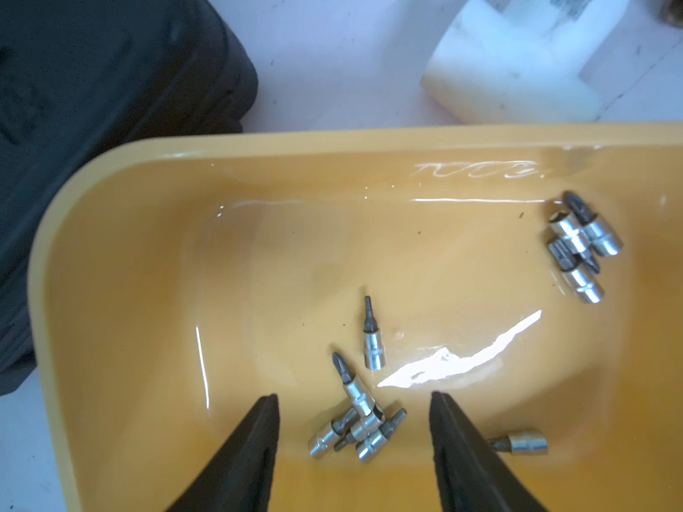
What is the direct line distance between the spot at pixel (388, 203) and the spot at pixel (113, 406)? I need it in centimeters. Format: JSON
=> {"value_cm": 14.0}
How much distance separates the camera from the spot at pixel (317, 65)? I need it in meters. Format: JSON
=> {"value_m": 0.136}
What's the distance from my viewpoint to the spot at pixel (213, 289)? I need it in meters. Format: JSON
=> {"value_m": 0.154}
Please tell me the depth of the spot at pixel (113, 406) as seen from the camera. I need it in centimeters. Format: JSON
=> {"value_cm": 11.8}
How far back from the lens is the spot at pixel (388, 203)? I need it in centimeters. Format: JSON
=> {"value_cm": 14.0}
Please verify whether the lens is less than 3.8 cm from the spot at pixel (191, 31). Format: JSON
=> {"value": false}
